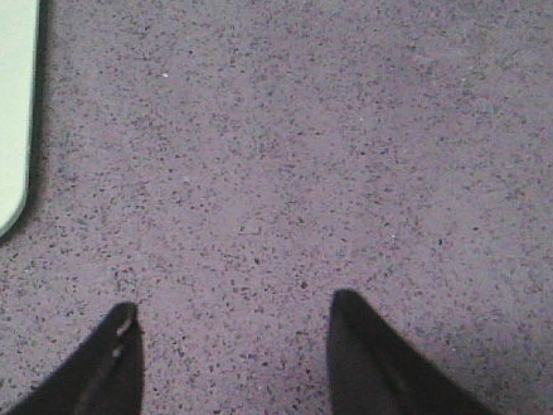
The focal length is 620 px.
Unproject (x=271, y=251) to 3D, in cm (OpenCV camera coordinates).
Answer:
(-0.3, 2.3, 32.5)

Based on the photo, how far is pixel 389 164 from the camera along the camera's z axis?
35.1cm

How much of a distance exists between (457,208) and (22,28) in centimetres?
30.3

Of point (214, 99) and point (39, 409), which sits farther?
point (214, 99)

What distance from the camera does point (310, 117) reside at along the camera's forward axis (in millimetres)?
369

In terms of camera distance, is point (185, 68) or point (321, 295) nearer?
point (321, 295)

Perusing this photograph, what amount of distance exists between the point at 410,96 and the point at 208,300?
17.2 cm

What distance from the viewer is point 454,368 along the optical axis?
0.29 metres

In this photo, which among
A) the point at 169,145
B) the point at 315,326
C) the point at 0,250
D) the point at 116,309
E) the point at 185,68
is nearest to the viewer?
the point at 116,309

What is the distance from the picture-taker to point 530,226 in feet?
1.08

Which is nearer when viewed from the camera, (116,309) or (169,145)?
(116,309)

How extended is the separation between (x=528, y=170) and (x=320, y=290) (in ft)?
0.44

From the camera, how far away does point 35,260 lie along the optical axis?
324mm

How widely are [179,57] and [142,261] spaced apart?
0.15 metres

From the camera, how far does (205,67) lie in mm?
391

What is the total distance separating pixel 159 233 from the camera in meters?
0.33

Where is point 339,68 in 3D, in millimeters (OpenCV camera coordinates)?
(39, -87, 388)

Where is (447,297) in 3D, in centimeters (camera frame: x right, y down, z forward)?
(8.2, 4.3, 31.1)

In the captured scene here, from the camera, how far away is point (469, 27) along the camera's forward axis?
403 millimetres

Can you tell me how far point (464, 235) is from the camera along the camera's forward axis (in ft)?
1.08

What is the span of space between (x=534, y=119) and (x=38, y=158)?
0.943 feet

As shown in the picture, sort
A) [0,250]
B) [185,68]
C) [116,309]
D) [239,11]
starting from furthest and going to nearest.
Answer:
[239,11] → [185,68] → [0,250] → [116,309]

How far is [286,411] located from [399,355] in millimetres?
206
